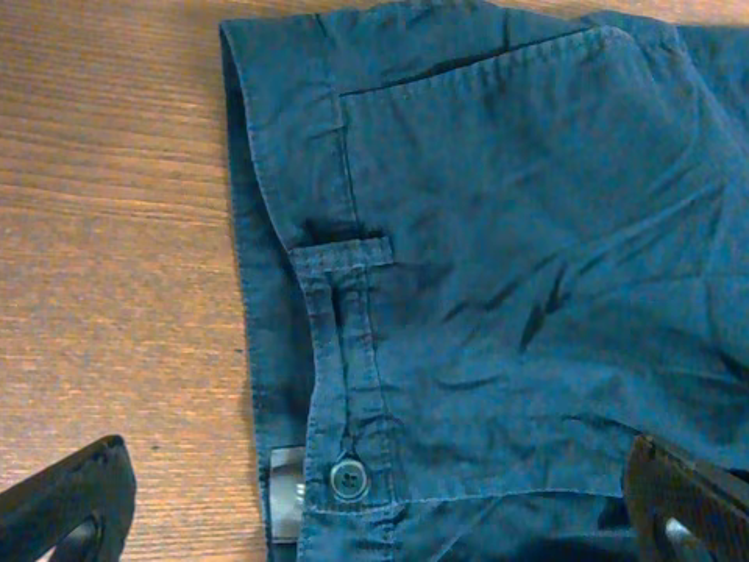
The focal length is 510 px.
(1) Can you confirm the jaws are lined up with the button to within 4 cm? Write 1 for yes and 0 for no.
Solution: 0
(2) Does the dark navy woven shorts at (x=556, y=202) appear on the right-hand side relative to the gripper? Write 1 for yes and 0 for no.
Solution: 1
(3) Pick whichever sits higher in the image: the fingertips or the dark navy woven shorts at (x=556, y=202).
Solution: The dark navy woven shorts at (x=556, y=202).
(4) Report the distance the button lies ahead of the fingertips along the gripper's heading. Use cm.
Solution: Approximately 8.5 cm.
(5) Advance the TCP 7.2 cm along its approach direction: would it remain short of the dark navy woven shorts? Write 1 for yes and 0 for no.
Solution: 1
